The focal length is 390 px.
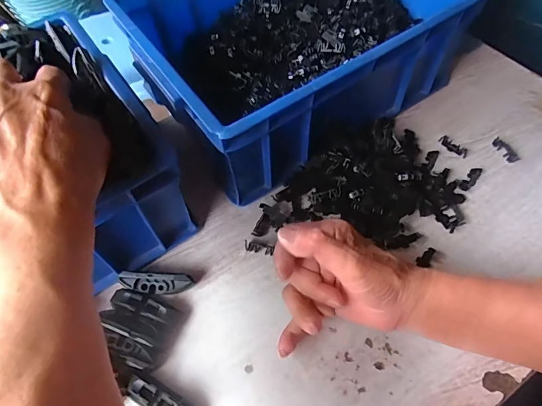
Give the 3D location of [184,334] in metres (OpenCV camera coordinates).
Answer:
(-0.079, 0.121, 0.356)

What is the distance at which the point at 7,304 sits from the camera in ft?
0.616

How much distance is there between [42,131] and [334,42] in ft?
1.087

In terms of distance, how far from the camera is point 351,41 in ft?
1.490

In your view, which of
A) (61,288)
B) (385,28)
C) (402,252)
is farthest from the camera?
(385,28)

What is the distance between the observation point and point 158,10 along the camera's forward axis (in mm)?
468

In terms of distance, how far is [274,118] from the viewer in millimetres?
336

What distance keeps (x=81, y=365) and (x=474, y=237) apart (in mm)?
366

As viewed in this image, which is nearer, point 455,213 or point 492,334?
point 492,334

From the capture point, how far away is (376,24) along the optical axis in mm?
442

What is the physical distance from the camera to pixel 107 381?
0.201 m

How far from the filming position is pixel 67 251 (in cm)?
21.1

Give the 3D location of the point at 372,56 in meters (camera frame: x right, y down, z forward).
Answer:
(0.096, -0.138, 0.363)

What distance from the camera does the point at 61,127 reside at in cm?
24.8

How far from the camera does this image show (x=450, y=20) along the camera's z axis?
0.393 m

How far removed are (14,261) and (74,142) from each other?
0.087 metres

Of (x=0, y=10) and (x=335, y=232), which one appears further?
(x=0, y=10)

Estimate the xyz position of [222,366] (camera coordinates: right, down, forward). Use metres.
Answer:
(-0.043, 0.144, 0.340)

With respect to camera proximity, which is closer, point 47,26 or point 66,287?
point 66,287

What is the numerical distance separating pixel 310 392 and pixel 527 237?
0.874 feet

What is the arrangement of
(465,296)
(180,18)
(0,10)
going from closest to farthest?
(465,296), (180,18), (0,10)

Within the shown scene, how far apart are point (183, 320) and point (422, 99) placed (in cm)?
39.6

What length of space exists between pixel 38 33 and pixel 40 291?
1.026 ft
